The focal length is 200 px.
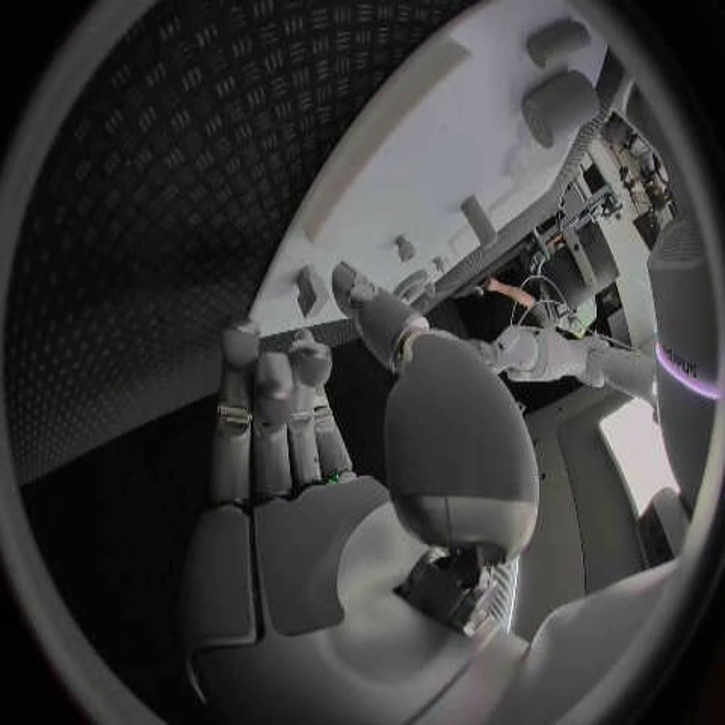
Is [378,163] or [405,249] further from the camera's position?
[405,249]

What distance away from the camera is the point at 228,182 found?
64mm

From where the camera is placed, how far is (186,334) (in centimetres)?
11.9

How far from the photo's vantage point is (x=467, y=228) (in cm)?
22.1

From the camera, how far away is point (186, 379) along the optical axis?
16.3 cm

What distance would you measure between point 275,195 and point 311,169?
2.1cm

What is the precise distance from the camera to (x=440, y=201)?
125 mm

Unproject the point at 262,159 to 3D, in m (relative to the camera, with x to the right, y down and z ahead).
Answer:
(-0.041, -0.070, 0.065)

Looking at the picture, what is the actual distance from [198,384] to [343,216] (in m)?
0.209

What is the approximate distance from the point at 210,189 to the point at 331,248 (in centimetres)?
7.0

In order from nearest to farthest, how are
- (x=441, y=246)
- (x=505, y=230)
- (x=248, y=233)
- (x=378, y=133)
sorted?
(x=378, y=133)
(x=248, y=233)
(x=441, y=246)
(x=505, y=230)

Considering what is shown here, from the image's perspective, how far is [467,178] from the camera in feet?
0.368

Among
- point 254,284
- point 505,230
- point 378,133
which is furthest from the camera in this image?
point 505,230

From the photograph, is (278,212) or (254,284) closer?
(278,212)

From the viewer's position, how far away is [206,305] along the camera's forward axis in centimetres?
11.4

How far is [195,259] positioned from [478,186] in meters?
0.209

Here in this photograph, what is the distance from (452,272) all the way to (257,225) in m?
0.478

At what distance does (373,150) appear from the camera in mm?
69

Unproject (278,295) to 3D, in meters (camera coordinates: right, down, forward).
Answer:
(-0.062, -0.042, 0.150)

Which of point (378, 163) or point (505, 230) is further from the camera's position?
point (505, 230)

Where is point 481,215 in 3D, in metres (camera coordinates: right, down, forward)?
(0.103, -0.098, 0.134)

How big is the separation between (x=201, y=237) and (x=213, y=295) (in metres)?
0.042

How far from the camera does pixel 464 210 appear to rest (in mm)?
142
